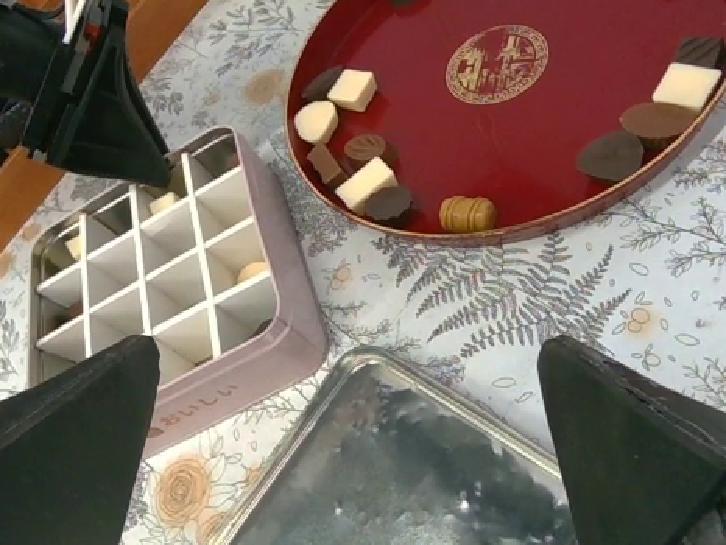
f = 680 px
In the gripper's forward direction, the gap from the tips to the chocolate located at (609,159) measures 0.20 m.
The approach-axis offset between the TCP and the red plate located at (563,7) is 0.34 m.
To bring the tool in line with the chocolate located at (609,159), nudge it right.
Relative to the end effector, the red plate located at (563,7) falls on the right.
